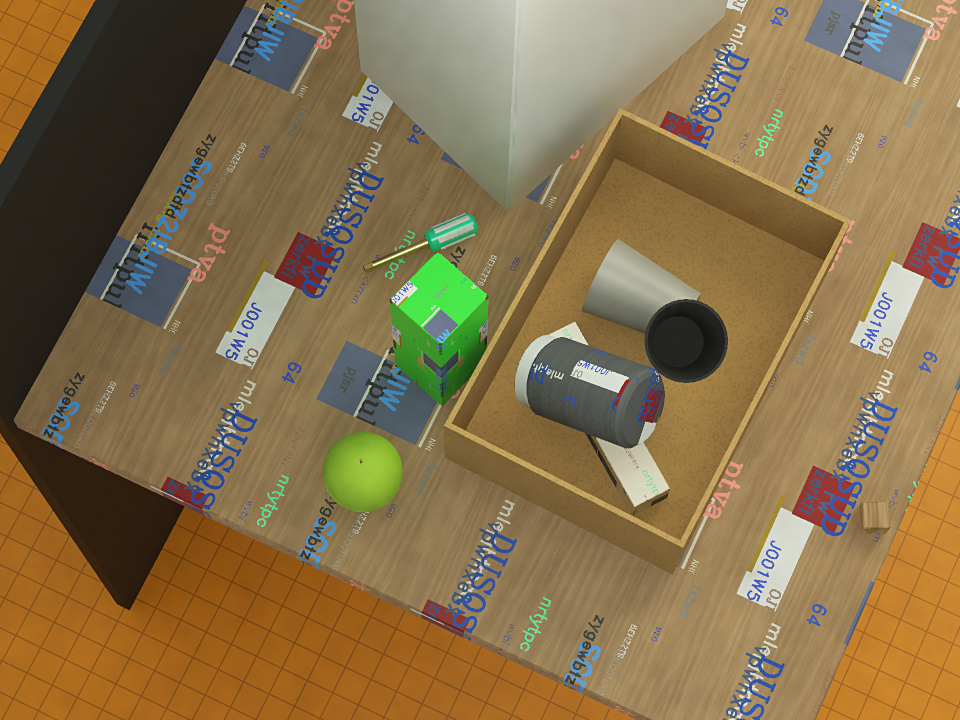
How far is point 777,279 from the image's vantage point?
2.50m

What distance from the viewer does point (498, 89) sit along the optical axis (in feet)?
7.39

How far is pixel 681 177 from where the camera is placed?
2.49 metres

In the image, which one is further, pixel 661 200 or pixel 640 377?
pixel 661 200

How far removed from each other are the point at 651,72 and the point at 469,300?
1.348 ft

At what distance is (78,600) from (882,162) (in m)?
1.39

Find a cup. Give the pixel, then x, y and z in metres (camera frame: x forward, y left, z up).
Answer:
(632, 288), at (2.411, -0.154, 0.072)

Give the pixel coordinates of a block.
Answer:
[873,517]

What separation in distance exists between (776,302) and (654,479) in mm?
245

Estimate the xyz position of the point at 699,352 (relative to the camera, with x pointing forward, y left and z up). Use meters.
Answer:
(2.401, -0.221, 0.008)

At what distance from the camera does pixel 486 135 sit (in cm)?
238.6

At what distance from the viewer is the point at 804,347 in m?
2.48

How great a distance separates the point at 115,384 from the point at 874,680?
1.32 meters

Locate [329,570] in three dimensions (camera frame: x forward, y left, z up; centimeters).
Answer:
(240.9, 15.2, -21.2)

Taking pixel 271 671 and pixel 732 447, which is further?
pixel 271 671

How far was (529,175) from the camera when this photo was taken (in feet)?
8.12

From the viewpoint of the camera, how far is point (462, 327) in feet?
7.48

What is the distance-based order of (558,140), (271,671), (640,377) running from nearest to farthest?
1. (640,377)
2. (558,140)
3. (271,671)

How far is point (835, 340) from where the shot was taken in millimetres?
2480
